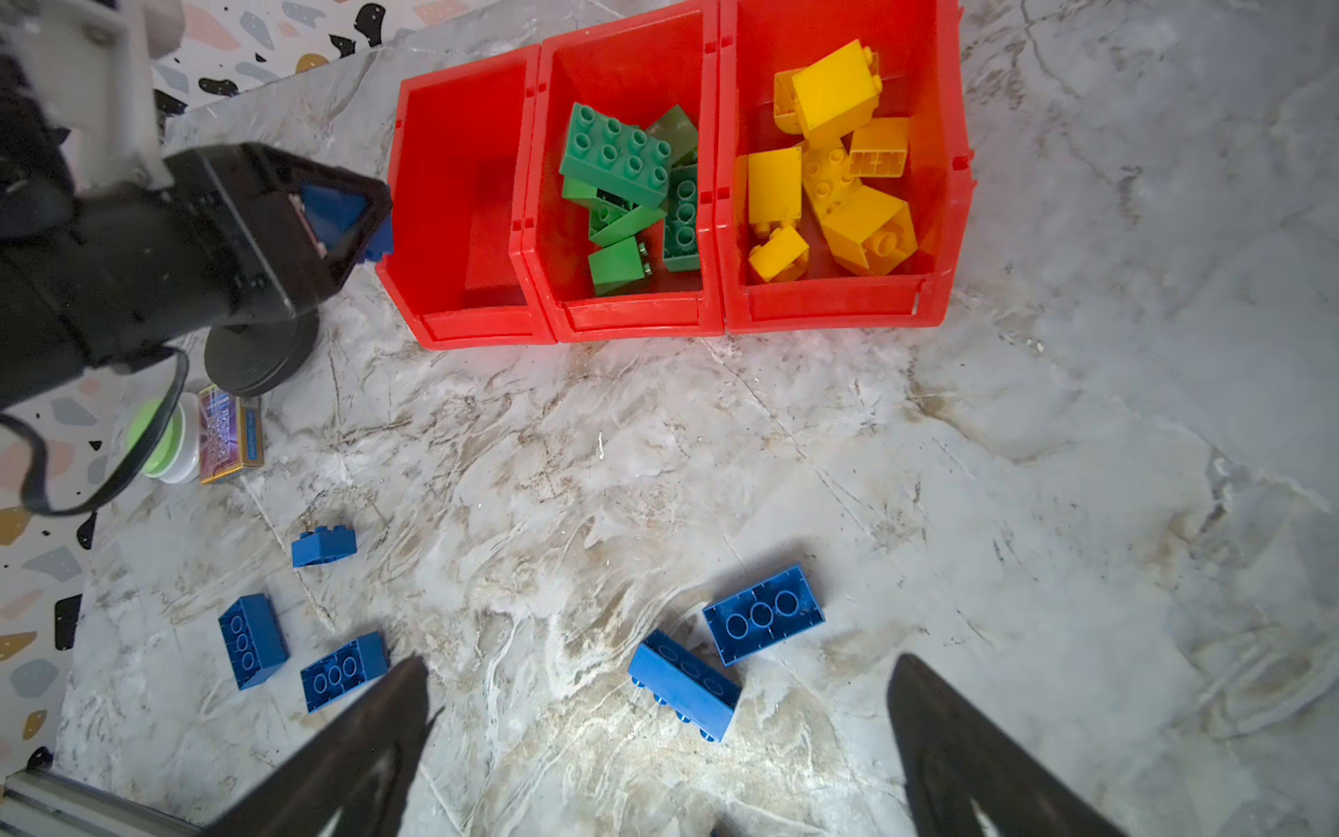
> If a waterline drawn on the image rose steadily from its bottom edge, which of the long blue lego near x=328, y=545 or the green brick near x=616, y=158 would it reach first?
The long blue lego
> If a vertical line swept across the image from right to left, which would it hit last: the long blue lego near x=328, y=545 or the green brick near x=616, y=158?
The long blue lego
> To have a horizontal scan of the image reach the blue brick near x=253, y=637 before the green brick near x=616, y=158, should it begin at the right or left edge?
Left
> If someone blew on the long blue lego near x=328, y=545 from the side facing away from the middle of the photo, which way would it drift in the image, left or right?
Right
